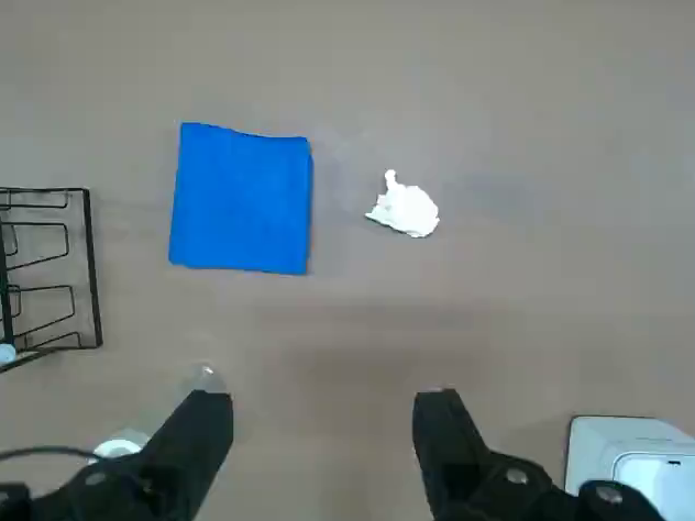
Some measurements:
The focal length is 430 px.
- What is the distance between the camera and the stainless steel trash bin at pixel <633, 453>?
[A] 918mm
[B] 497mm
- [B] 497mm
- distance camera the crumpled white used tissue at pixel <405, 210>
[A] 1702mm
[B] 572mm
[C] 987mm
- [B] 572mm
- How far is the blue folded cloth at pixel <242, 196> from me, looking through this camera?
[A] 895mm
[B] 566mm
- [B] 566mm
- Please determine how far apart the stainless steel trash bin at pixel <633, 453> and the blue folded cloth at pixel <242, 196> are.
[A] 580mm
[B] 340mm
- [A] 580mm
- depth from camera for the surface at <139, 296>
[A] 131mm
[B] 364mm
[C] 608mm
[D] 218mm
- [C] 608mm
- Give me the direct distance from the surface at <112, 407> to the crumpled white used tissue at pixel <405, 210>.
[A] 4631mm
[B] 2221mm
[C] 1065mm
[D] 511mm
- [D] 511mm
- What's the z-distance of the surface at <381, 502> from the camera?
[A] 143mm
[B] 300mm
[C] 1314mm
[D] 628mm
- [D] 628mm
